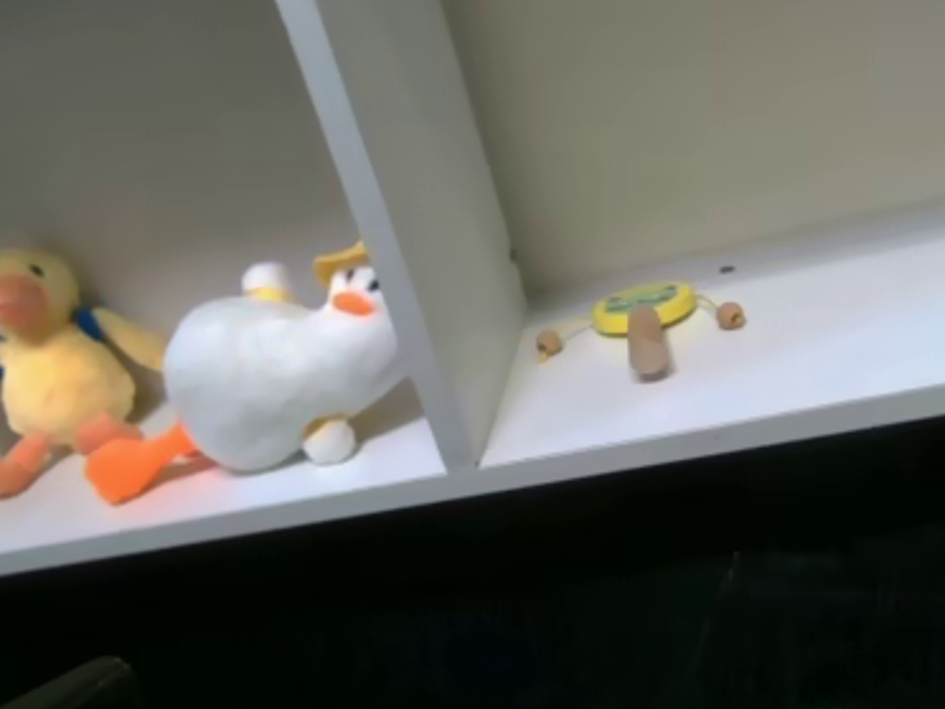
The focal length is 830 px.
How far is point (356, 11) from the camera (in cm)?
28.8
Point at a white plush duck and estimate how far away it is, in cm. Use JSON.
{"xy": [278, 367], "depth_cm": 34.4}
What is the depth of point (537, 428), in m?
0.34
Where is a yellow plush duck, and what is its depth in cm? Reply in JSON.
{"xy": [57, 372], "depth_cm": 44.1}
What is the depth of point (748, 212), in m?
0.47
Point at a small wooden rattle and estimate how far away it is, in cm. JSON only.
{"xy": [633, 316], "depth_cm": 38.6}
